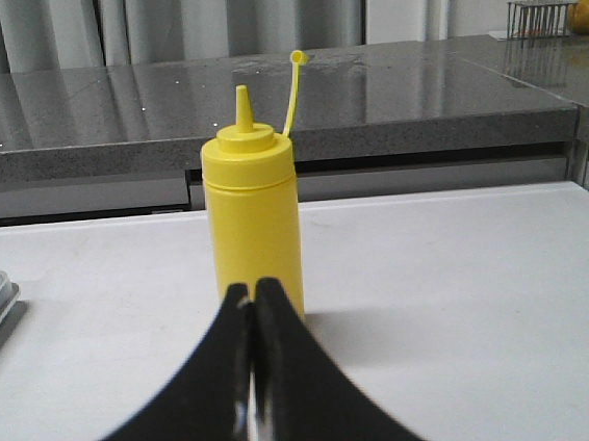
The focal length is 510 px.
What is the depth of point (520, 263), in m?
0.469
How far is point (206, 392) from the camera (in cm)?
7.1
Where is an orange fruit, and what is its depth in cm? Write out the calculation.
Pixel: (579, 11)
Endpoints: (578, 1), (578, 33)
Apparent size = 33 - 1 = 32 px
True size ≈ 6.1 cm
Distance = focal length × true size / apparent size = 510 × 6.1 / 32 = 97.2 cm
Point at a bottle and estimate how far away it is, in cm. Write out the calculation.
Pixel: (250, 181)
Endpoints: (202, 183), (296, 184)
Apparent size = √((296 - 202)² + (184 - 183)²) = 94 px
True size ≈ 6.1 cm
Distance = focal length × true size / apparent size = 510 × 6.1 / 94 = 33.1 cm
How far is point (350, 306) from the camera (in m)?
0.432
